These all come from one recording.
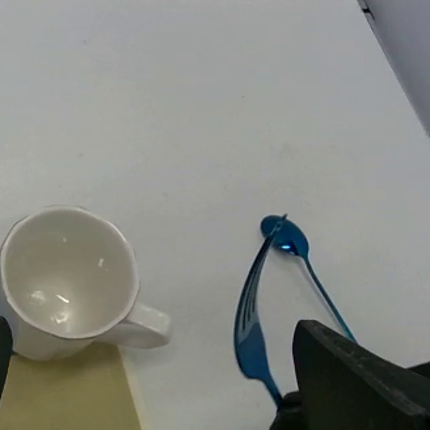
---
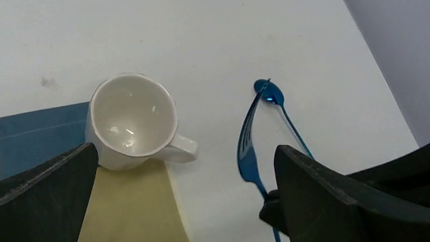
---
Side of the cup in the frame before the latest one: left.
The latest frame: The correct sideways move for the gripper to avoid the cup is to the right.
